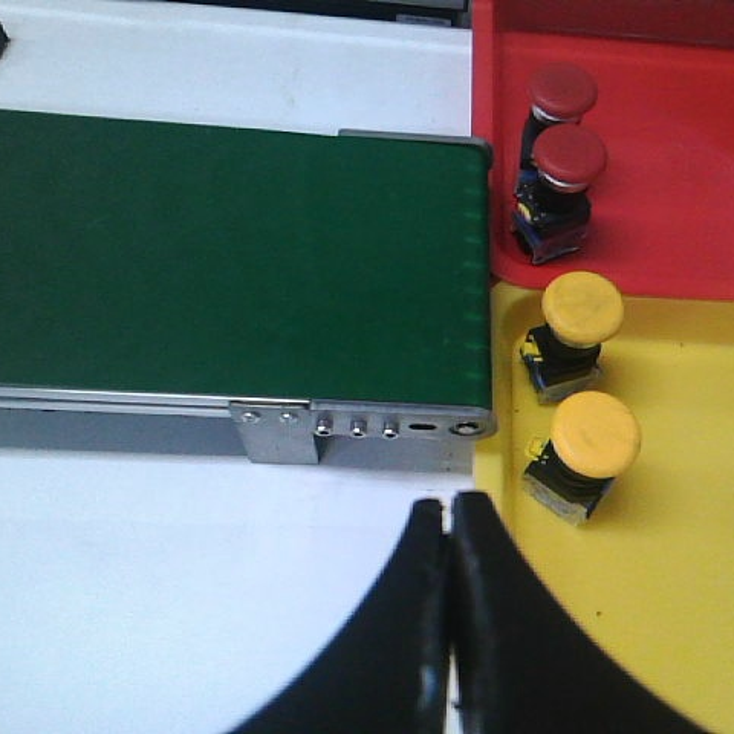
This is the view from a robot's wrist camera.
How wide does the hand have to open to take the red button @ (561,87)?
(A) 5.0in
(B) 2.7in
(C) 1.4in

C

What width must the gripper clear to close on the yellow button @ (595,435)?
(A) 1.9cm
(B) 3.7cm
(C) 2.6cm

B

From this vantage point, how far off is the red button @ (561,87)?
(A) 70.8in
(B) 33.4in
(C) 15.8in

C

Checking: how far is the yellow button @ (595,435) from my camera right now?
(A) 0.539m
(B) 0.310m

B

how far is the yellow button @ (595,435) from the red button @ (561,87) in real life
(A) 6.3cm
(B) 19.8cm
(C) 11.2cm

B

